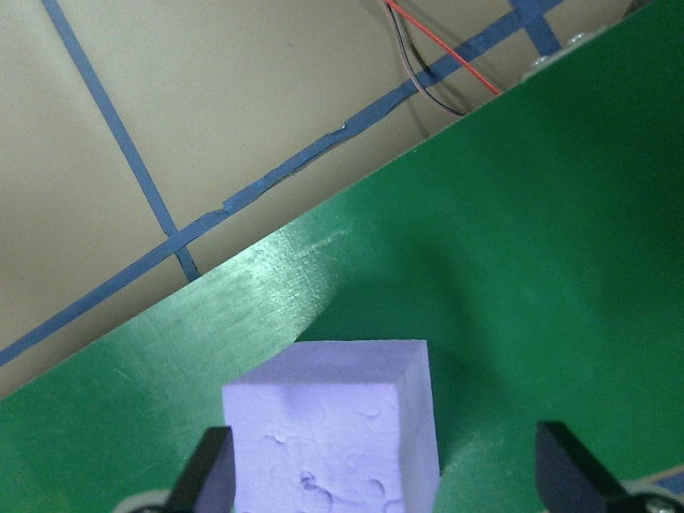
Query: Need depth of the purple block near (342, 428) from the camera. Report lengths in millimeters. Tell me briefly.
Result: About 154 mm.
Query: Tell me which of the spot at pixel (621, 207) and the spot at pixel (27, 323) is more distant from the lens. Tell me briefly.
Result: Looks like the spot at pixel (27, 323).
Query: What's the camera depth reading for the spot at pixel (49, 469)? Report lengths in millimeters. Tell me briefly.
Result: It's 275 mm away.
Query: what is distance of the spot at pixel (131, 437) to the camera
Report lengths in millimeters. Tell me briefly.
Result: I'd estimate 253 mm.
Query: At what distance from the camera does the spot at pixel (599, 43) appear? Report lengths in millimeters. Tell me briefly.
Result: Its depth is about 171 mm.
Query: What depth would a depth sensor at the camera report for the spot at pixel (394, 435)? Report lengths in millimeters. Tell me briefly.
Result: It's roughly 149 mm from the lens.
